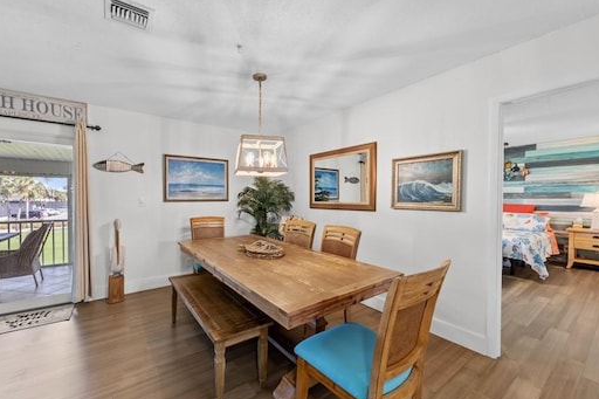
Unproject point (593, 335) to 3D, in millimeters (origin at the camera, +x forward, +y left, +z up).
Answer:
(2689, -2749, -1293)

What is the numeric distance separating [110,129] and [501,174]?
4337mm

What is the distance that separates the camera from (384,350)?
112cm

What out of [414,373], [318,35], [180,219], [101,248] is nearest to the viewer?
[414,373]

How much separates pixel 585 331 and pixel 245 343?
10.8 feet

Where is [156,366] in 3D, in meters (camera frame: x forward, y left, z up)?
(1.89, 1.14, -1.31)

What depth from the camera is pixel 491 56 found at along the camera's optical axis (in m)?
2.37

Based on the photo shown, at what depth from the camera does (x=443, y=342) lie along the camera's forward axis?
2517 mm

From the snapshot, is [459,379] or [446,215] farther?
[446,215]

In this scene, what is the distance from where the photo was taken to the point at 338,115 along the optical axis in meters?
3.73

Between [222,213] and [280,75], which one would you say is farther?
[222,213]

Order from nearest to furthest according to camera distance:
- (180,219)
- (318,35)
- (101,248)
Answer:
(318,35), (101,248), (180,219)

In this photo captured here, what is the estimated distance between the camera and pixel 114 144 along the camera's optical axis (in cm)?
327

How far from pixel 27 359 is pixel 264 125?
12.6ft

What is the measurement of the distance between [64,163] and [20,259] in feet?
4.27

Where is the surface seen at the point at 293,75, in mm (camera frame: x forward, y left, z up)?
(2565, 89, 1202)

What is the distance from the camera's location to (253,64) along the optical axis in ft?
7.57

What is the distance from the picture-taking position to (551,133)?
5141 millimetres

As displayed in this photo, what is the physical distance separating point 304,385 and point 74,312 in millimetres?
2880

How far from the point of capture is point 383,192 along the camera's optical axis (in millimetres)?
3151

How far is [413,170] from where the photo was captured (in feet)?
9.37

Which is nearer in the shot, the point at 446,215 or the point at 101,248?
the point at 446,215

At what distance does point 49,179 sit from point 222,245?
8.27ft
